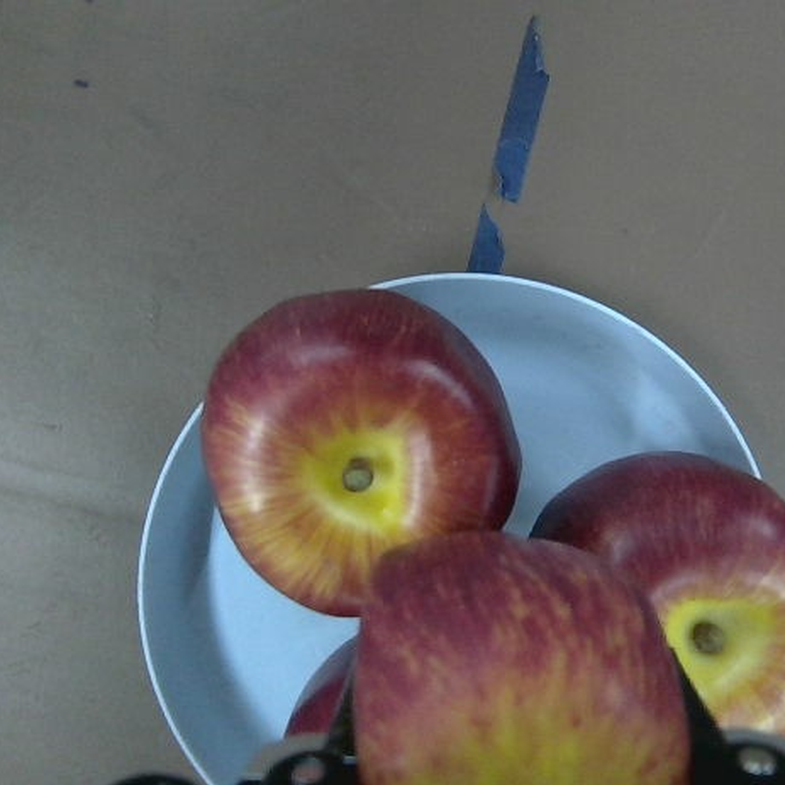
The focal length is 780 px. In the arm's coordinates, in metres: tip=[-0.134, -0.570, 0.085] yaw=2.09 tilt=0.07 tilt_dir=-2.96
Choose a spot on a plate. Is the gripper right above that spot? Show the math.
Plate: pixel (599, 390)
Where the gripper would land: (488, 590)
Offset right in the image ≈ 0.034 m
Offset up in the image ≈ 0.061 m
Image right, in the arm's axes = (cos(yaw), sin(yaw)) = (cos(2.09), sin(2.09)) = (-0.496, 0.868)
Image up, in the arm's axes = (-sin(yaw), cos(yaw)) = (-0.868, -0.496)
Move = offset right × image right + offset up × image up = 0.034 × (-0.496, 0.868) + 0.061 × (-0.868, -0.496) = (-0.070, -0.001) m
Goal = tip + move = (-0.134, -0.570) + (-0.070, -0.001) = (-0.204, -0.571) m
Length of the move = √((-0.070)² + (-0.001)²) = 0.070 m
Lined up (within 0.02 m)? 0.070 ≥ 0.02, so no
